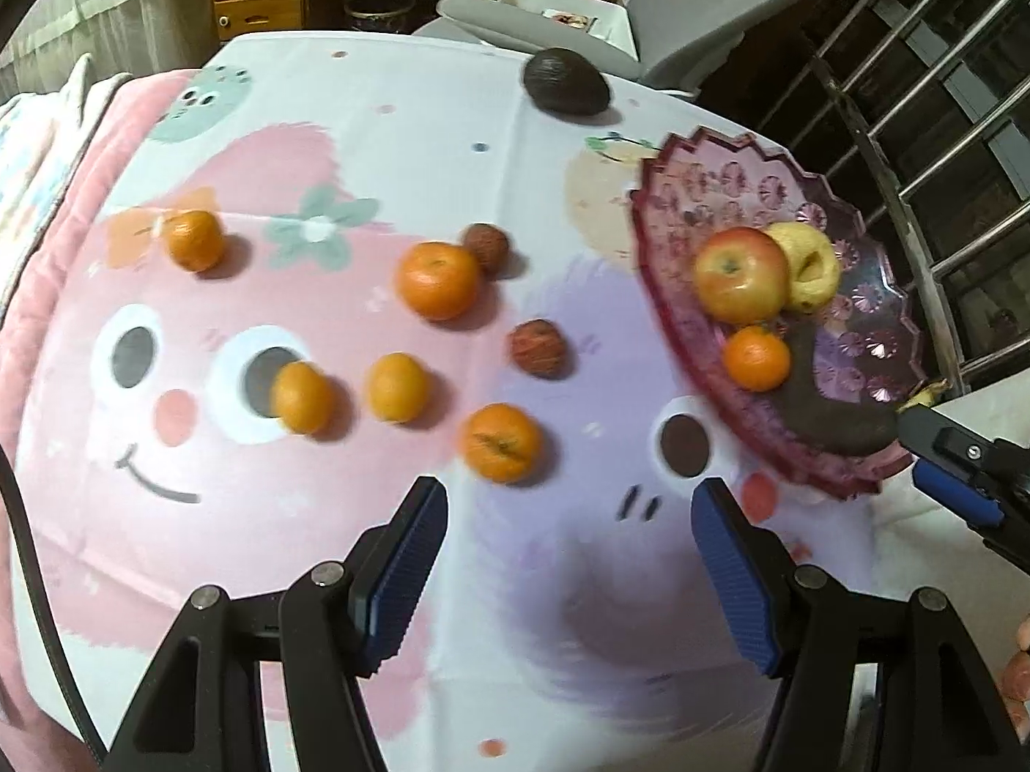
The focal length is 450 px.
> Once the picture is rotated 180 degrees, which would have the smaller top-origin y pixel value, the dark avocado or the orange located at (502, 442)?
the orange
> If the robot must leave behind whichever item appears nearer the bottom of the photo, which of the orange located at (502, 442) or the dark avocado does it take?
the dark avocado
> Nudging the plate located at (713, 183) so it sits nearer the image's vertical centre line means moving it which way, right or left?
left
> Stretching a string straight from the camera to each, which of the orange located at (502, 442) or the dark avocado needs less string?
the orange
